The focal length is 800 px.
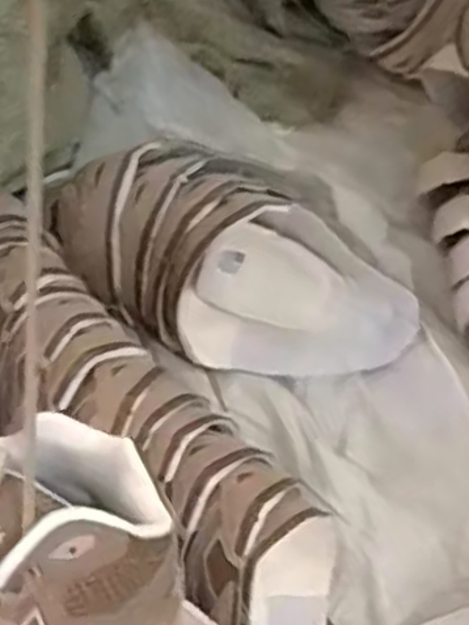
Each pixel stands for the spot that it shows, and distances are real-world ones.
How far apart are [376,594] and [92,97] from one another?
573mm

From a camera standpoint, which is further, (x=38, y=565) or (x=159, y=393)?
(x=159, y=393)

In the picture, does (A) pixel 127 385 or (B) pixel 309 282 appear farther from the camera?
(B) pixel 309 282

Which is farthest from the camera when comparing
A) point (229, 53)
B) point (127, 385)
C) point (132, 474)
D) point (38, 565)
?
point (229, 53)

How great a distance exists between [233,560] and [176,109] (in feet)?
1.735

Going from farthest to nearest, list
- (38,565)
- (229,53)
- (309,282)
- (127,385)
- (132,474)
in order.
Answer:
1. (229,53)
2. (309,282)
3. (127,385)
4. (132,474)
5. (38,565)

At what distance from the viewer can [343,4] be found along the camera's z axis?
96.6 cm

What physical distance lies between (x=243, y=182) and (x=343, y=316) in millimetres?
168

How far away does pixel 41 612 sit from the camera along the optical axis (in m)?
0.278

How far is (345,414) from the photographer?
2.453 feet

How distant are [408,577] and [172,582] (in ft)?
1.317

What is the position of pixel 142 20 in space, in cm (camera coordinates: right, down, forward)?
(-9.9, -30.7, 88.8)

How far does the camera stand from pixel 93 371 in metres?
0.600

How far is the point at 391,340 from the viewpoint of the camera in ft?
2.514

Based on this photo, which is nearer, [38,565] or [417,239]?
[38,565]

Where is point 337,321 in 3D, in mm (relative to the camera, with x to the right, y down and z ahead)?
(98, 10, 776)

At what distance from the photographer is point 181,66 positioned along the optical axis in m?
0.899

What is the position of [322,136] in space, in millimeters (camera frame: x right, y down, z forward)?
(102, -201, 968)

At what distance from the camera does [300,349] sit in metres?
0.783

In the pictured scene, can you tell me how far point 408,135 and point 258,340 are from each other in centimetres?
36.2

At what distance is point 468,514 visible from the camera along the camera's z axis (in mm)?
688

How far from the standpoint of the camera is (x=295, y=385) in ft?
2.532

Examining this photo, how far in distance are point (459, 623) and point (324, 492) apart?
0.494 feet
